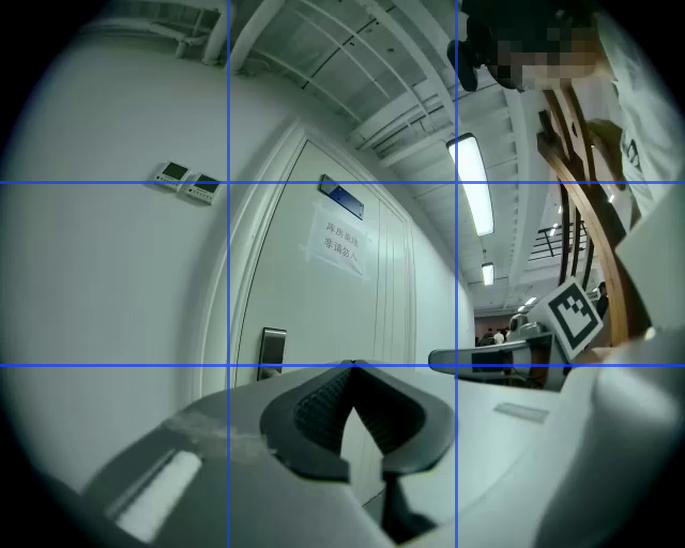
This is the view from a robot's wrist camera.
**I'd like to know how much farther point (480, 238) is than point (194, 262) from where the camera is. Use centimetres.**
140.1 cm.

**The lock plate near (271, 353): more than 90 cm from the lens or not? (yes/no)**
No.

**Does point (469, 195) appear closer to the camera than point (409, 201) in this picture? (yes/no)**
Yes.

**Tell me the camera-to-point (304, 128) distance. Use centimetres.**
61.7 cm.

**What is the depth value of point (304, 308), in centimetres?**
52.6 cm.

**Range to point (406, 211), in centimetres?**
123.2 cm.

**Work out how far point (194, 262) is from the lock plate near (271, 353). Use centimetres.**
32.4 cm.

